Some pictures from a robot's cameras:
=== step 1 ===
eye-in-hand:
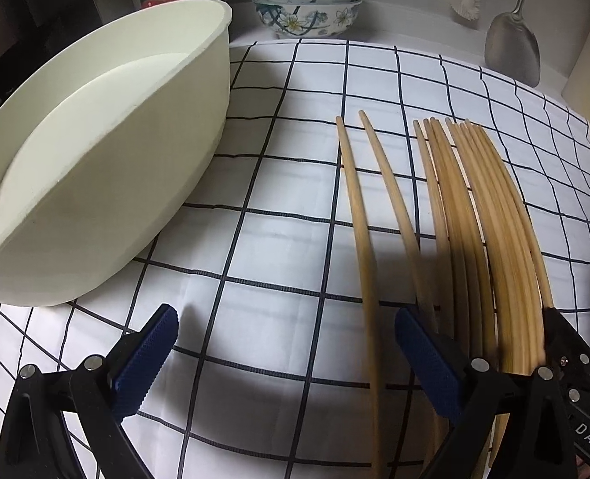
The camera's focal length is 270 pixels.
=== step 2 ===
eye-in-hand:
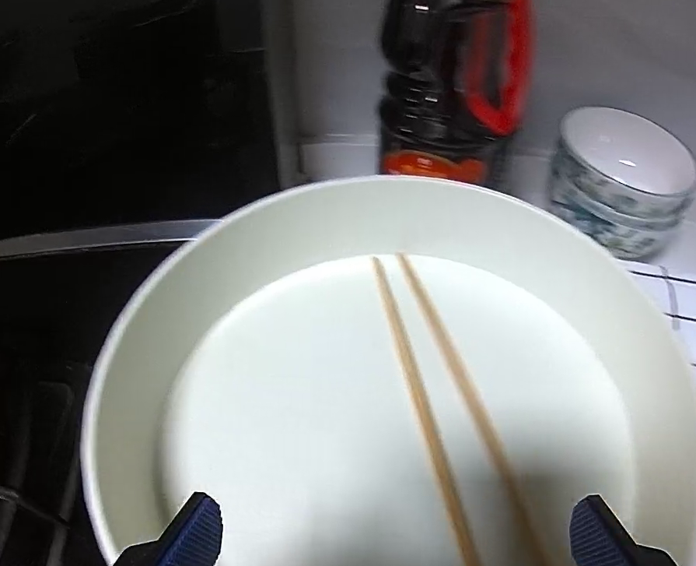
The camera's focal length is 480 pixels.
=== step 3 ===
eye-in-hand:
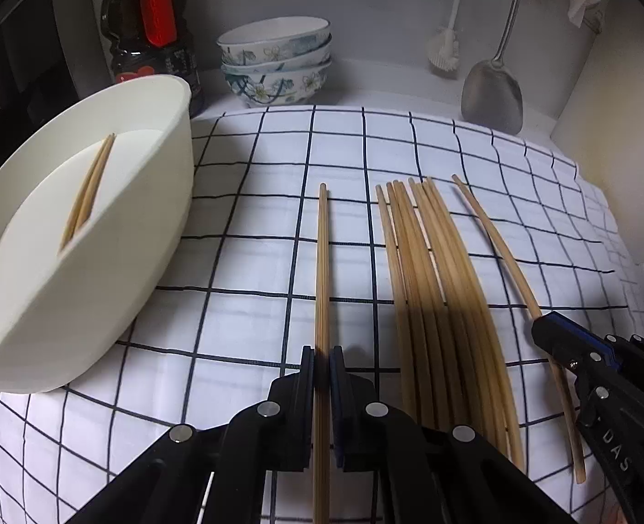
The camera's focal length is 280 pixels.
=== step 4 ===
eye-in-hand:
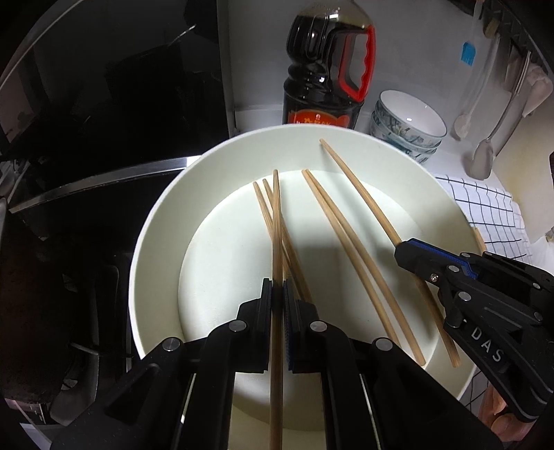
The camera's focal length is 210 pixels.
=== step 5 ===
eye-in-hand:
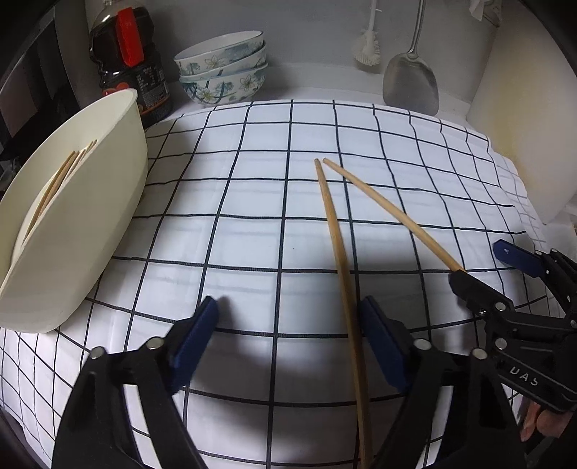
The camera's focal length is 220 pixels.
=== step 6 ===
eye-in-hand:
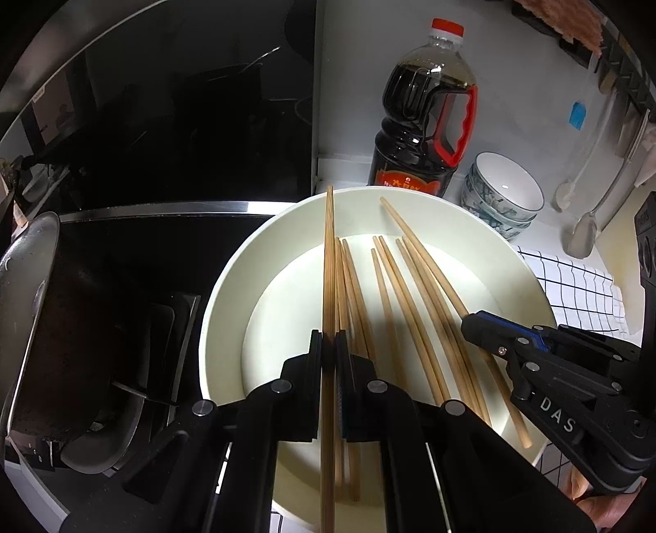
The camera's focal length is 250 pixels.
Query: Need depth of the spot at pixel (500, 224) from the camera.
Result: Approximately 26.4 centimeters.
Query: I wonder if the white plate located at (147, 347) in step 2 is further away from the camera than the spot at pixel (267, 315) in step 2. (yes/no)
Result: No
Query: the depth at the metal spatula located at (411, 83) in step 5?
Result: Close to 20.4 centimeters.
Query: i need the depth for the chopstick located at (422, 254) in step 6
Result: Its depth is about 23.6 centimeters.
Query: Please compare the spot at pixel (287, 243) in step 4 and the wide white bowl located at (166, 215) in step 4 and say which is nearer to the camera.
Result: The wide white bowl located at (166, 215) in step 4 is nearer the lens.
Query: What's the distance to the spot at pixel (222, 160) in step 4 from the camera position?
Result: 18.1 centimeters.
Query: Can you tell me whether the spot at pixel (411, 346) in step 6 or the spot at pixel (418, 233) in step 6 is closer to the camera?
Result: Pretty sure it's the spot at pixel (411, 346) in step 6.
